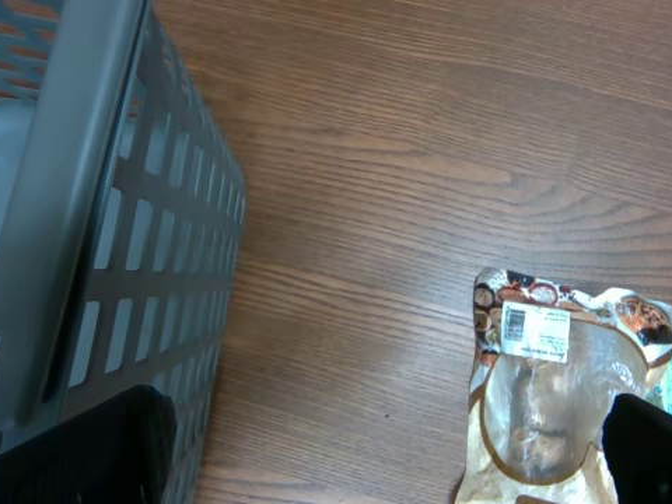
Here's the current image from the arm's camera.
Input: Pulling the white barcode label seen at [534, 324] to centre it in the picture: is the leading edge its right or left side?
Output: Left
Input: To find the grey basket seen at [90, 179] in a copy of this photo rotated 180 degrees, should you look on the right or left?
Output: Right
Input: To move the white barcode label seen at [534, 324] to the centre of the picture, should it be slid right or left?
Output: Left
